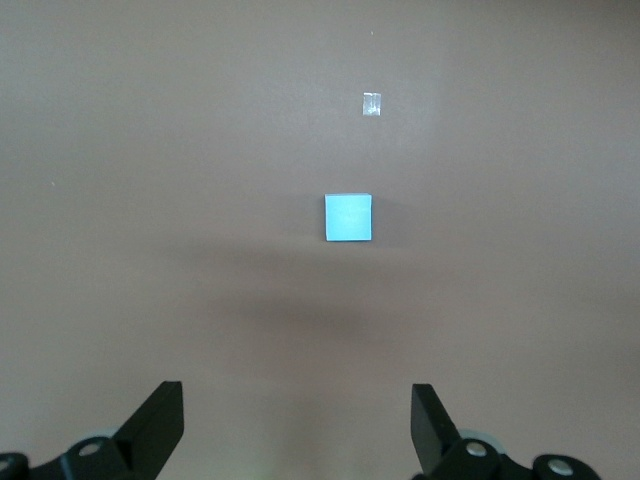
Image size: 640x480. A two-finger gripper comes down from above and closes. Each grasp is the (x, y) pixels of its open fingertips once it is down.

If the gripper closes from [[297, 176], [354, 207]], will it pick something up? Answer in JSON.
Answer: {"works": false, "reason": "finger_hits_object"}

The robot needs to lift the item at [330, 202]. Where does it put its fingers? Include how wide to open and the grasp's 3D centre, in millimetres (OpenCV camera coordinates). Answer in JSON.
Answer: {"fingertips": [[318, 215], [375, 214]], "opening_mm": 80, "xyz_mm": [34, -41, 550]}

